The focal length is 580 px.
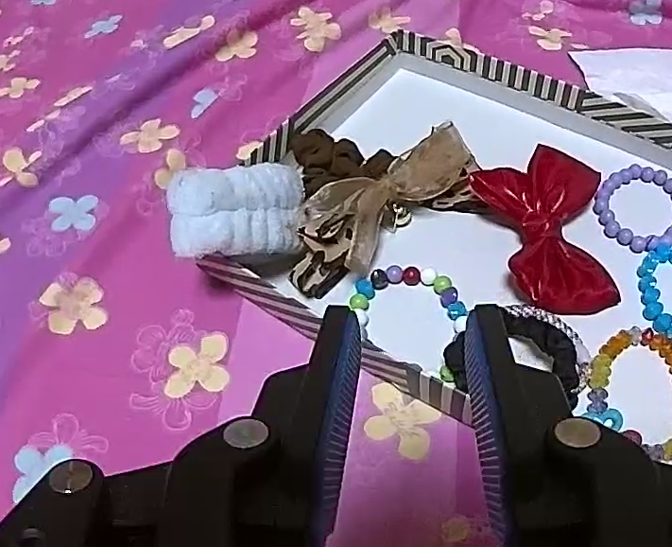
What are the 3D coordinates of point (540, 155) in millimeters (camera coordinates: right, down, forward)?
(123, -69, 330)

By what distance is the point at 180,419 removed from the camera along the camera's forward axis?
28.5 centimetres

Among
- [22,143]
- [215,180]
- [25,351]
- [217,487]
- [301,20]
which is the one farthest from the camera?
[301,20]

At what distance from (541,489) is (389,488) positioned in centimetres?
19.1

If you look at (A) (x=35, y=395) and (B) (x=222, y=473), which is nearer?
(B) (x=222, y=473)

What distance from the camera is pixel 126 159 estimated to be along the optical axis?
399 millimetres

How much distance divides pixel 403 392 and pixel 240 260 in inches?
4.29

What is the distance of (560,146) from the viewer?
36.5 centimetres

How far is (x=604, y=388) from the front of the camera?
0.265m

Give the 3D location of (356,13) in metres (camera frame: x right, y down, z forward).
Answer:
(0.014, -0.218, 0.457)

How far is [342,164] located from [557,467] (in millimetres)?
287

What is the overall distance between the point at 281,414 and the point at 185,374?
218 millimetres

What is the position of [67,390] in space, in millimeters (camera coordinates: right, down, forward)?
(-150, 69, 296)

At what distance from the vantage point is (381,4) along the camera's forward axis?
46.9cm

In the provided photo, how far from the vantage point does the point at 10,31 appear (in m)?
0.536

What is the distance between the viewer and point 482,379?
105mm

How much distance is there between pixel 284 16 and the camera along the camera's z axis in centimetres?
49.2

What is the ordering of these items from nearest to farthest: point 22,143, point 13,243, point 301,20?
point 13,243
point 22,143
point 301,20

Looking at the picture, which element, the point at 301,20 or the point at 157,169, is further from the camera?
the point at 301,20

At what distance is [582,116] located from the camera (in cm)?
35.9

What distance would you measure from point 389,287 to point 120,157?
0.739ft

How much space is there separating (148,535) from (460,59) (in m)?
0.384

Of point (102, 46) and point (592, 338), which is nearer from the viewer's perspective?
point (592, 338)
